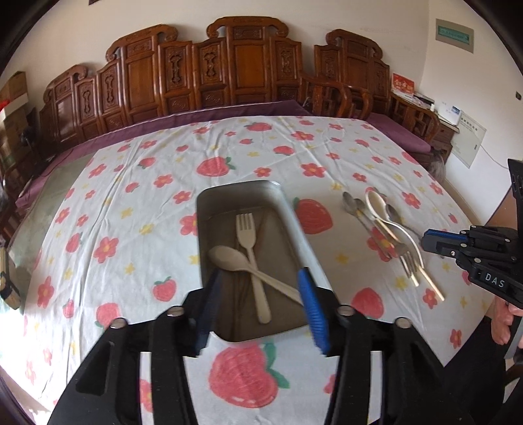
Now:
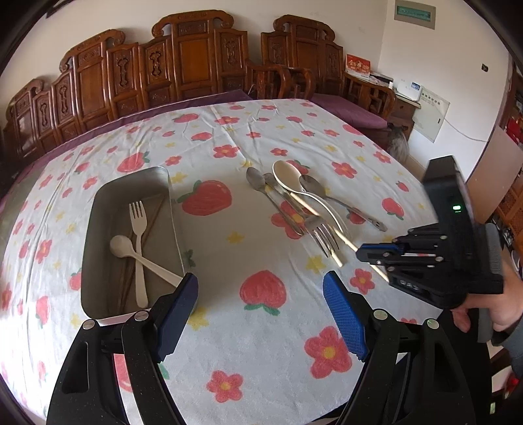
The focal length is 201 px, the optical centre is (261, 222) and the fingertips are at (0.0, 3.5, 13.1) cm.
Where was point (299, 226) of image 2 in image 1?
[387, 250]
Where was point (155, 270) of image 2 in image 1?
[277, 286]
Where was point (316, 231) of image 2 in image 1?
[403, 257]
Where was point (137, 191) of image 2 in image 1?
[236, 200]
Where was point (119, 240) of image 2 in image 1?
[228, 252]
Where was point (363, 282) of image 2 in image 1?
[431, 299]
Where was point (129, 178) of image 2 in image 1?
[234, 187]
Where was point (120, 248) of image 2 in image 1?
[230, 261]
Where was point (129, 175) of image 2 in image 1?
[233, 184]
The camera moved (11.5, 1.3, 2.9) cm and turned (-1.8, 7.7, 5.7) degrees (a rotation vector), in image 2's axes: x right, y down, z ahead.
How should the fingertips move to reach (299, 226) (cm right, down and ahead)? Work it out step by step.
Match in image 1: (387, 250)
Lens distortion: too large to triangulate
Depth ≈ 27.2 cm
Right of the camera = (x − centre x) × depth / focal length = (299 − 261) × 27.2 / 201 = 5.1 cm
Down from the camera = (y − centre y) × depth / focal length = (226 − 222) × 27.2 / 201 = 0.5 cm
Offset = (right, down, depth) − fingertips = (5.1, 0.5, 27.2) − (0.0, 3.5, 13.1) = (5.1, -3.0, 14.1) cm
Is that point where the fingertips would close? no
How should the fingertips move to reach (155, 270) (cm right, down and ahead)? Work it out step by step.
Match in image 1: (277, 286)
Lens distortion: too large to triangulate
Depth ≈ 20.2 cm
Right of the camera ≈ -12.1 cm
Down from the camera ≈ 5.4 cm
Offset = (right, down, depth) − fingertips = (-12.1, 5.4, 20.2) − (0.0, 3.5, 13.1) = (-12.1, 1.9, 7.1) cm
Is that point where the fingertips would close? no
